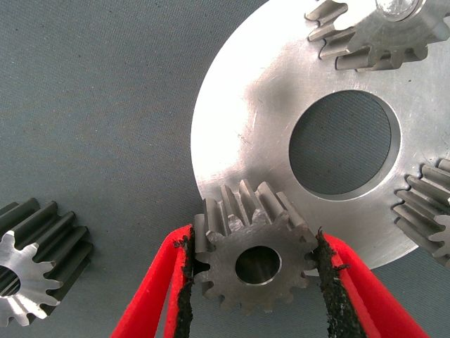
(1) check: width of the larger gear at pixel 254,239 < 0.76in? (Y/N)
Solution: N
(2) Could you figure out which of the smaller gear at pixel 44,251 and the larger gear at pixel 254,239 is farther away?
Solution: The smaller gear.
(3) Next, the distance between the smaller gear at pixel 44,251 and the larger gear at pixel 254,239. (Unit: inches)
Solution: Approximately 3.7in.
